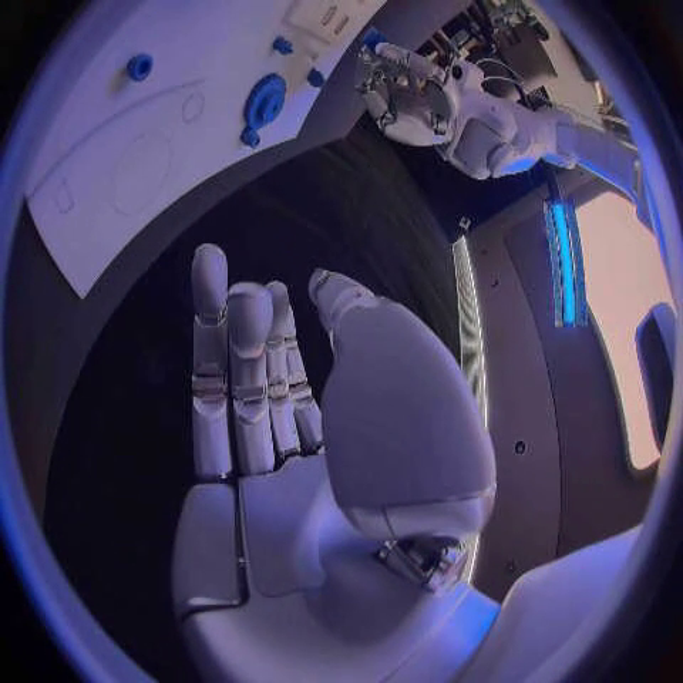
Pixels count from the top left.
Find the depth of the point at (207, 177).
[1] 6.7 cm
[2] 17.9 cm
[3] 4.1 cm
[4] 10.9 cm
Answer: [2] 17.9 cm
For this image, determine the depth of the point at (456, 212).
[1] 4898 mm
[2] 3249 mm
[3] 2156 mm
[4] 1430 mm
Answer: [3] 2156 mm
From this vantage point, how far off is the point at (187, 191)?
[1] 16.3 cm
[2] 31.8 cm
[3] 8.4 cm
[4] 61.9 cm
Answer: [1] 16.3 cm
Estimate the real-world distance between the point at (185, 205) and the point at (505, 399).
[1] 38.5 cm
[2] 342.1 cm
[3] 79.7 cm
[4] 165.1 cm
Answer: [4] 165.1 cm
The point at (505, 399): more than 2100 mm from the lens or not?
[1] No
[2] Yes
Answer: [1] No
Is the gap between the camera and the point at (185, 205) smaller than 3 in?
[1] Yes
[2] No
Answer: [2] No
